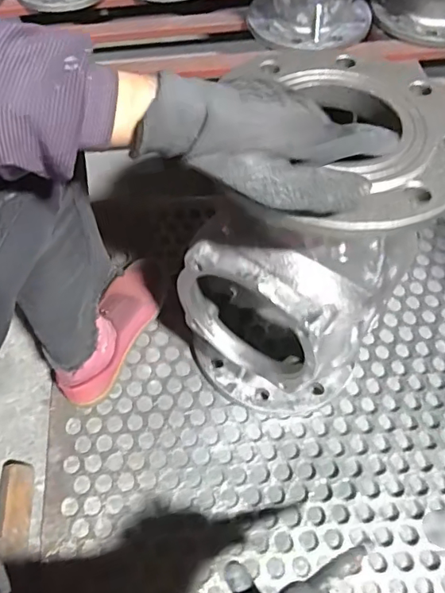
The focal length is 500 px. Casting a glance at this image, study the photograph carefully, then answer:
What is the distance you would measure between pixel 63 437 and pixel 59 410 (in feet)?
0.115

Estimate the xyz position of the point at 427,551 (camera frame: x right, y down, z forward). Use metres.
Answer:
(0.208, 0.266, 0.601)

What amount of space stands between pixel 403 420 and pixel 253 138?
48.6 centimetres

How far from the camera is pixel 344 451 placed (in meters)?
0.650

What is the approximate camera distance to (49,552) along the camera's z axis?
1.873 feet

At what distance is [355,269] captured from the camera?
46.1 centimetres

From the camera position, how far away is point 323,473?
0.635 metres

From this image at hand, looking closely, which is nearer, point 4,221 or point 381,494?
point 4,221

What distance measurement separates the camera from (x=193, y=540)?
0.596 m

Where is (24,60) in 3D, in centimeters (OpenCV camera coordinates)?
(-10.9, -12.9, 25.1)

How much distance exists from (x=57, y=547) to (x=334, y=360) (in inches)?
14.68

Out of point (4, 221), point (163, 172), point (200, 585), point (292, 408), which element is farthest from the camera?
point (163, 172)

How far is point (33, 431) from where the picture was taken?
64.1 centimetres

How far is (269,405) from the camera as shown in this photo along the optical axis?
25.66 inches

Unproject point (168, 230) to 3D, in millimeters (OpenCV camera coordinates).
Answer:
(-94, -109, 803)

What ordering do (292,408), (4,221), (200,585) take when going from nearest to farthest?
(4,221)
(200,585)
(292,408)

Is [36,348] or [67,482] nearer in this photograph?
[67,482]

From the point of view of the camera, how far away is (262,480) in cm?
62.8

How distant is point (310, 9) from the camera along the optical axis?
33.31 inches

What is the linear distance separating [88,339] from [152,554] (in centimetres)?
24.9

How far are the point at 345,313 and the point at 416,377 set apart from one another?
0.283 metres

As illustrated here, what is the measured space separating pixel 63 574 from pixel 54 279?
34.0cm

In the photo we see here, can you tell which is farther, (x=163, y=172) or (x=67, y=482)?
(x=163, y=172)
